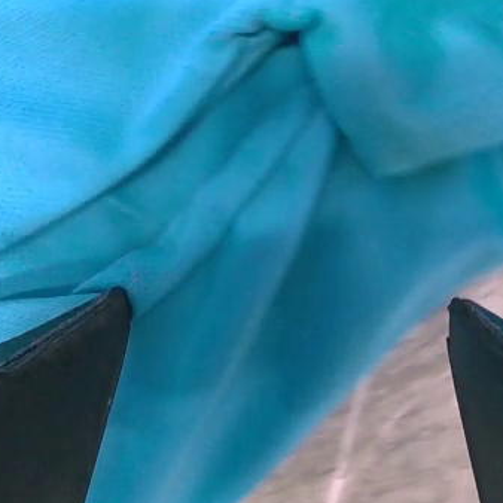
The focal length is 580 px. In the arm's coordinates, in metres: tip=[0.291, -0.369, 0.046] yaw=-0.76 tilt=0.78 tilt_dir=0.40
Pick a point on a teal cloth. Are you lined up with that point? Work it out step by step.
Teal cloth: at (262, 104)
Going straight down, the gripper lands at: (262, 288)
Offset right in the image: about 0.002 m
Offset up in the image: about 0.052 m
Image right, in the arm's axes = (cos(yaw), sin(yaw)) = (cos(-0.76), sin(-0.76)) = (0.725, -0.689)
Image up, in the arm's axes = (-sin(yaw), cos(yaw)) = (0.689, 0.725)
Move = offset right * image right + offset up * image up = 0.002 * (0.725, -0.689) + 0.052 * (0.689, 0.725) = (0.037, 0.036) m
Target = tip + move = (0.291, -0.369) + (0.037, 0.036) = (0.328, -0.333) m
Length of the move = sqrt(0.037^2 + 0.036^2) = 0.052 m
Lined up (within 0.02 m)? 0.052 >= 0.02, so no
